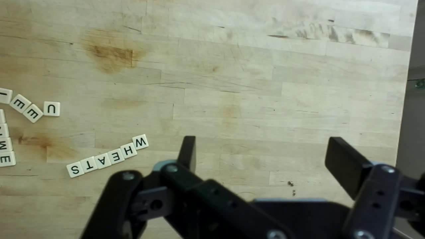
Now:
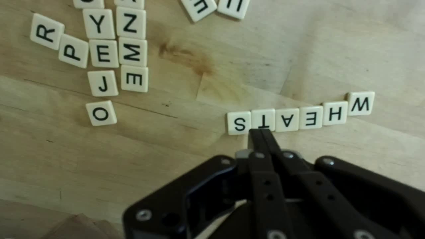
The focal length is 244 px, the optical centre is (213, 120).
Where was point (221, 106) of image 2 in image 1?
[63, 162]
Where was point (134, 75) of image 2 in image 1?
[5, 157]
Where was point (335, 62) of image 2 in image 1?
[118, 124]
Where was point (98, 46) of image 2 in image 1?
out of view
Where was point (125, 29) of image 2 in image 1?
out of view
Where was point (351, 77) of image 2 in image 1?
[130, 129]
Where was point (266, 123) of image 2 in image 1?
[90, 165]
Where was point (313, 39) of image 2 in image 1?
[101, 116]
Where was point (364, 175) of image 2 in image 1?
on the gripper
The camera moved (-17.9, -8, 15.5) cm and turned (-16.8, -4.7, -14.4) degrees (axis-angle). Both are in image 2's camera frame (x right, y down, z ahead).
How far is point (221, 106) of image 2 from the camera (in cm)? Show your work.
Same point in image 1: (63, 162)
Lens distortion: small
Without the rotation = (63, 162) rotated by (16.8, 4.7, 14.4) degrees = (91, 55)
Disparity in x = 91 - 221 = -130 px
Pixels from centre = 91 - 213 = -122 px
Depth = (focal length * move right - pixels from centre * move ahead) / disparity = (244 * (-17.9) - (-122) * 15.5) / (-130) = (-4367.6 - (-1891)) / (-130) = -2476.6 / (-130) = 19.1 cm
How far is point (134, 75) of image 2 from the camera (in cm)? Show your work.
Same point in image 1: (5, 157)
Lens distortion: small
Without the rotation = (5, 157) rotated by (16.8, 4.7, 14.4) degrees = (38, 37)
Disparity in x = 38 - 134 = -96 px
Pixels from centre = 38 - 213 = -175 px
Depth = (focal length * move right - pixels from centre * move ahead) / disparity = (244 * (-17.9) - (-175) * 15.5) / (-96) = (-4367.6 - (-2712.5)) / (-96) = -1655.1 / (-96) = 17.2 cm
